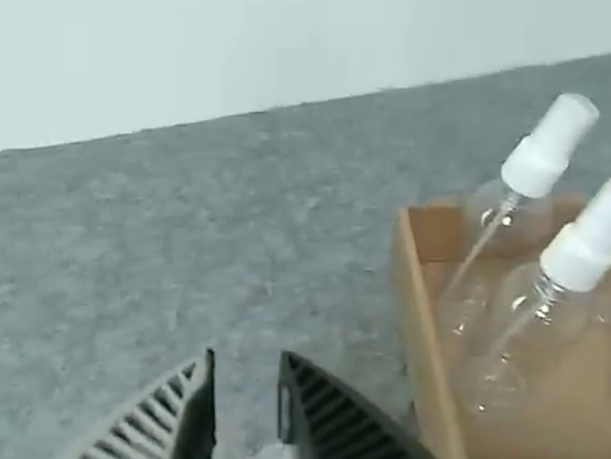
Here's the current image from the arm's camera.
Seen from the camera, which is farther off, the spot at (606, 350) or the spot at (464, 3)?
the spot at (464, 3)

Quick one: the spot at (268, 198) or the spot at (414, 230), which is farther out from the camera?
the spot at (268, 198)

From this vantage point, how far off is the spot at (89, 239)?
37.7 centimeters

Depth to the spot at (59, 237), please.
37.8 centimeters

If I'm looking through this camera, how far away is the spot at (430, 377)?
26.8 centimeters

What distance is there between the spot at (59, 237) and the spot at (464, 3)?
32.2 centimeters

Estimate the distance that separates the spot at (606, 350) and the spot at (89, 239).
30.1 centimeters

